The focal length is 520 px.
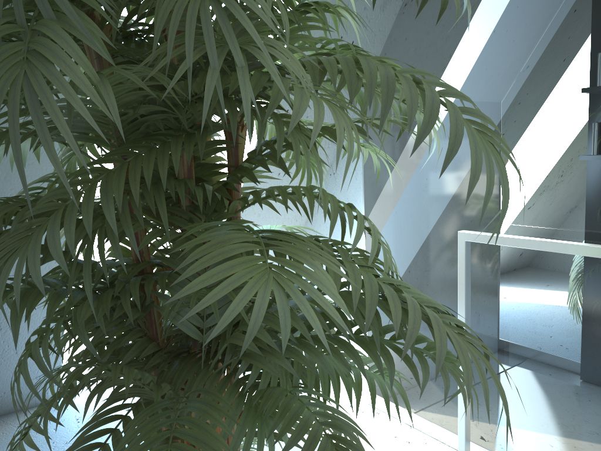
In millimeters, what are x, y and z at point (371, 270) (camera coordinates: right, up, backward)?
(96, -61, -709)

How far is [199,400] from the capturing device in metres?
0.67

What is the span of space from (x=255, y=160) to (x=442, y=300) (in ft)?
4.55

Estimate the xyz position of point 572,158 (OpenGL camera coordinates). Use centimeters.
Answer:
(79, 19, -150)

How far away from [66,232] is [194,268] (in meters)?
0.21

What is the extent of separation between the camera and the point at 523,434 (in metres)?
1.73

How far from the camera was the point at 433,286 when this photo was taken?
198 cm

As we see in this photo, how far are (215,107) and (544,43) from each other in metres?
1.20

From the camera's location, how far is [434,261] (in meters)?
1.96

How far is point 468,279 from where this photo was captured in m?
1.71

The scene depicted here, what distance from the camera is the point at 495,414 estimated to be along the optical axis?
5.95ft

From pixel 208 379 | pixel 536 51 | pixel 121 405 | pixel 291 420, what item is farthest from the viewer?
pixel 536 51

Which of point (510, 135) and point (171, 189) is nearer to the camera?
point (171, 189)

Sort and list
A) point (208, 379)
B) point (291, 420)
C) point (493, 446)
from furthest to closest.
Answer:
point (493, 446)
point (208, 379)
point (291, 420)

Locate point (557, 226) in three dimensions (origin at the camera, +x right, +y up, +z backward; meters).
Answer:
(0.77, 0.00, -1.56)

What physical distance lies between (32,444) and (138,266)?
478 mm

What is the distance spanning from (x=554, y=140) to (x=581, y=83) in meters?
0.17

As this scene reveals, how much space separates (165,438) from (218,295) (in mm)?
504

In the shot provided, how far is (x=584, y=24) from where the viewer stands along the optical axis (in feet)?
4.71

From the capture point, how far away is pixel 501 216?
1.77ft

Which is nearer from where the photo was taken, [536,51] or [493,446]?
[536,51]

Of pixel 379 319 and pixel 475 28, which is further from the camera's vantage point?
pixel 475 28

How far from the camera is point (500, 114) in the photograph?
1672mm
